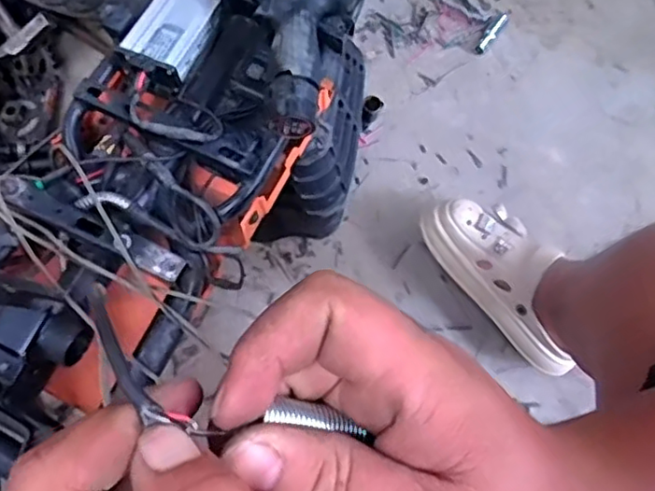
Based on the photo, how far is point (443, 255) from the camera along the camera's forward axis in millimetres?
848

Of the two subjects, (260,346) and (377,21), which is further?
(377,21)

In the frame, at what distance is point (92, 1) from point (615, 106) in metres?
0.862

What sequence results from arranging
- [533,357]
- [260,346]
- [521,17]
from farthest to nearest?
[521,17] > [533,357] > [260,346]

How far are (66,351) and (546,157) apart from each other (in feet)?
2.566

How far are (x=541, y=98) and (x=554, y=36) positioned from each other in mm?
148

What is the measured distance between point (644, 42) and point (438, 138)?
19.14 inches

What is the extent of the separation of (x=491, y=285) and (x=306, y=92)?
0.406 m

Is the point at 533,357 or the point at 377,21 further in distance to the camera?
the point at 377,21

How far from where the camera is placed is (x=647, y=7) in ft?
3.831

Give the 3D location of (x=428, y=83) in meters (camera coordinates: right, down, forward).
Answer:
(0.170, -0.272, 1.021)

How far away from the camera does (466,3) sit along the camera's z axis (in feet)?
3.539

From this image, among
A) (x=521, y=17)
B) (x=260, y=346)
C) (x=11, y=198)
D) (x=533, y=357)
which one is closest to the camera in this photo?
(x=260, y=346)

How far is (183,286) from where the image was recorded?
59.0cm

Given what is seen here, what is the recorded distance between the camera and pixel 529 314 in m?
0.814

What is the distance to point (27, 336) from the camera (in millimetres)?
532

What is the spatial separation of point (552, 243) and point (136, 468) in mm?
896

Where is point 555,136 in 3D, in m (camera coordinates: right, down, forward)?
(0.379, -0.181, 1.010)

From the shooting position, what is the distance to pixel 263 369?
16.8 centimetres

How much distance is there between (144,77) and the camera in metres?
0.636

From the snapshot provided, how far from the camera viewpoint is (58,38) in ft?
3.294

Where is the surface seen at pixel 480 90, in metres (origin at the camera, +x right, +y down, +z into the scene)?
(0.260, -0.264, 1.031)

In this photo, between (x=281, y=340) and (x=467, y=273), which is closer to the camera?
(x=281, y=340)
